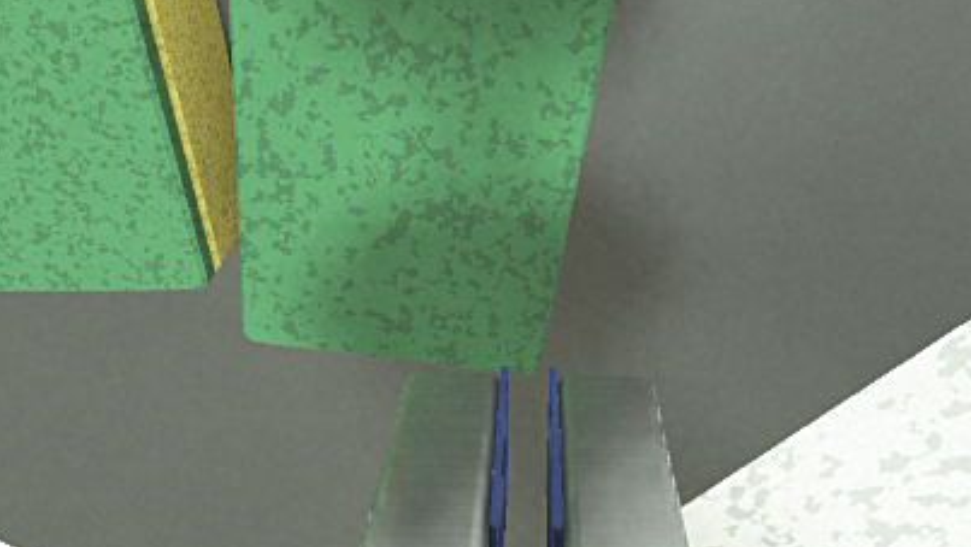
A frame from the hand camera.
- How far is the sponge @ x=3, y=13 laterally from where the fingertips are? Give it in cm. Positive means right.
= -9.8
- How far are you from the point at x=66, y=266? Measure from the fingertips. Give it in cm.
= 11.7
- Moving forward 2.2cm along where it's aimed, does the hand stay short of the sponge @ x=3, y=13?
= Yes
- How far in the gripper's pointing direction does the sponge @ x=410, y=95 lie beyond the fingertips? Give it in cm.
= 6.0
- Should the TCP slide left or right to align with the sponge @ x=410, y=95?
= left
